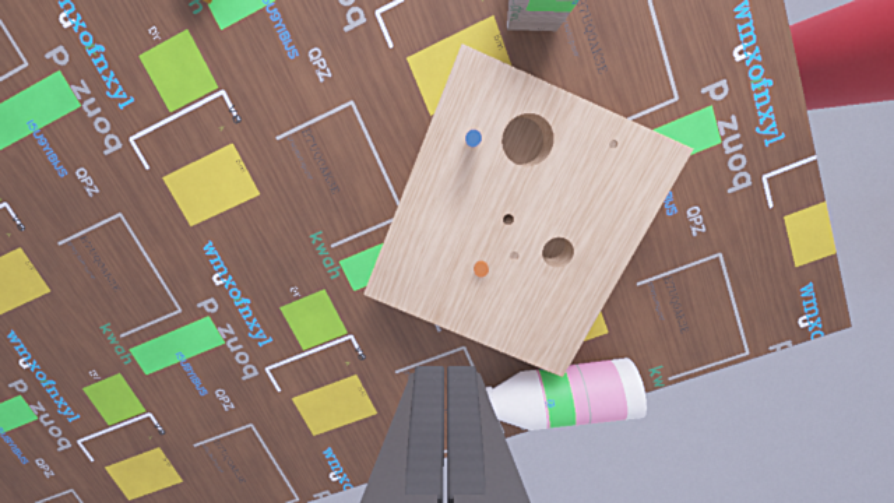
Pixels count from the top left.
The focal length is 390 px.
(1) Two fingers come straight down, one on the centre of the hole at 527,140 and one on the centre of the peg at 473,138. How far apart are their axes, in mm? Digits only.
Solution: 37
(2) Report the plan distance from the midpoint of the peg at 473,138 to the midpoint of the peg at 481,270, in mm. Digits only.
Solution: 92
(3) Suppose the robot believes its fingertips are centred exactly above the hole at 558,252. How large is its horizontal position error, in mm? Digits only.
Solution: 73
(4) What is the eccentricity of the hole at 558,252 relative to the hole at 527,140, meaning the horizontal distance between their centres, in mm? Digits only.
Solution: 83
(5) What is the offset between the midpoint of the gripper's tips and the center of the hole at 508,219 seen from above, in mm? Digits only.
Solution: 37
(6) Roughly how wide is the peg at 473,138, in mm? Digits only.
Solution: 10
